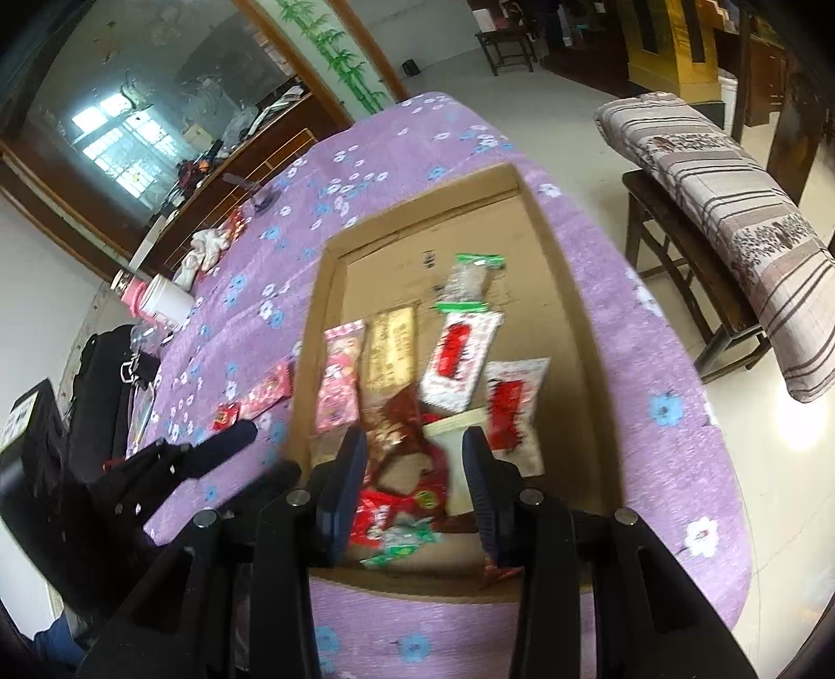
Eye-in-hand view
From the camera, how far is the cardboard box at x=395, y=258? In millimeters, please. approximately 302 mm
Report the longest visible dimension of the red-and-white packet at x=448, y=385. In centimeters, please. approximately 6.8 cm
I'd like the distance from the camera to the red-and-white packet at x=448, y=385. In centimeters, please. approximately 20.4 cm
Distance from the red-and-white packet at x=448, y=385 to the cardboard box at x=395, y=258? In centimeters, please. approximately 15.4 cm
